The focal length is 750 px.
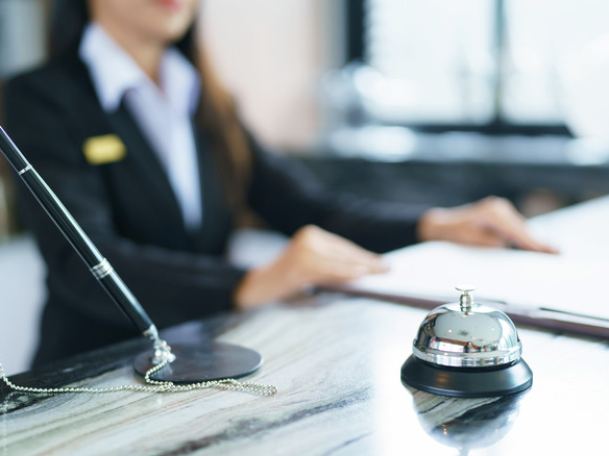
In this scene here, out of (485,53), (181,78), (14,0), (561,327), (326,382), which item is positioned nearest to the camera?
(326,382)

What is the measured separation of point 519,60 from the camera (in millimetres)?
2825

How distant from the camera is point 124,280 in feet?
3.36

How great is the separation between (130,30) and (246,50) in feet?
5.48

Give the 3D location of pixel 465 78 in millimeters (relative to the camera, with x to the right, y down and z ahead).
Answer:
(628, -584, 2911)

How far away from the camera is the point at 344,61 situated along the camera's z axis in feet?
11.1

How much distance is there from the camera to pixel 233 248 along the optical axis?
2.84 m

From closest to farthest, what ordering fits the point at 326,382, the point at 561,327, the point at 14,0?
1. the point at 326,382
2. the point at 561,327
3. the point at 14,0

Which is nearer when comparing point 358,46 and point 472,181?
point 472,181

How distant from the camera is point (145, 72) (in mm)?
1451

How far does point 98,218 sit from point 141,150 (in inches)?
8.2

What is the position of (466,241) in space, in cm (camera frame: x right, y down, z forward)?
(26, 2, 118)

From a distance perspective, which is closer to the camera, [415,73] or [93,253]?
[93,253]

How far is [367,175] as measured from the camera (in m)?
2.59

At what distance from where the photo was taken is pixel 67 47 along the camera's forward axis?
1381 mm

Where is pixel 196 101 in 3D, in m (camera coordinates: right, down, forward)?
(-0.21, -0.25, 1.49)

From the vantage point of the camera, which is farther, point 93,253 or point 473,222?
point 473,222

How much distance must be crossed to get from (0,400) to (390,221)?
0.85 m

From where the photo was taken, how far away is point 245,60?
3.00 meters

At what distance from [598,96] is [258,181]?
1094mm

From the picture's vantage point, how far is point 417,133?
3119 mm

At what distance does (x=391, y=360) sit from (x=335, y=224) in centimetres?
82

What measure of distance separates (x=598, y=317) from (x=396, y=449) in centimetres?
35
